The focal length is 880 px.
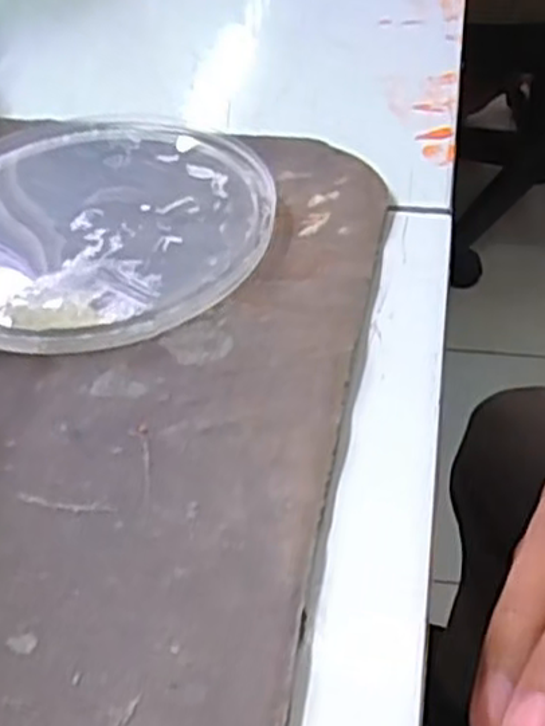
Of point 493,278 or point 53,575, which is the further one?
point 493,278

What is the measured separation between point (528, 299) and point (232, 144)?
1137mm

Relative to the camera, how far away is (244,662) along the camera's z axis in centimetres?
16.1

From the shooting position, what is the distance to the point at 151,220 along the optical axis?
0.25 m

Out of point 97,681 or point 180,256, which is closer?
point 97,681

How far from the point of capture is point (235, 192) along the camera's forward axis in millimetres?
259

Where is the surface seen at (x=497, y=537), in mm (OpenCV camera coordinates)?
(161, 124, 625)

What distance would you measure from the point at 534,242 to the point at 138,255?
49.58 inches

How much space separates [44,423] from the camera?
206 millimetres

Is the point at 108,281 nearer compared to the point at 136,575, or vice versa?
the point at 136,575

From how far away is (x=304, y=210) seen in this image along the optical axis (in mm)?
261

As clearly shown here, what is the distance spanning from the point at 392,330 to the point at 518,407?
0.41m

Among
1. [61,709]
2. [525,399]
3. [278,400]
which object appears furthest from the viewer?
[525,399]

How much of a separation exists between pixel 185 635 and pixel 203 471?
0.04m

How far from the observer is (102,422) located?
20.5 cm

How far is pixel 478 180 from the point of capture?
1551 mm

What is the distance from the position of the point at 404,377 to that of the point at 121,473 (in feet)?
0.23

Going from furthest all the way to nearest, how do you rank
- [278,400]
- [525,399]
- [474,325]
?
[474,325] → [525,399] → [278,400]

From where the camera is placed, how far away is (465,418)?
129.6cm

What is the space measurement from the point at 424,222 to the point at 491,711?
140mm

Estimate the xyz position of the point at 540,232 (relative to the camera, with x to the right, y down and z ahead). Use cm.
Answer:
(44.0, -21.3, 141.1)

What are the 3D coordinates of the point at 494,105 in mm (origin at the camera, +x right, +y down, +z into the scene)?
(436, -503, 1677)

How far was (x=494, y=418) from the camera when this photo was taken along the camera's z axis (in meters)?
0.60
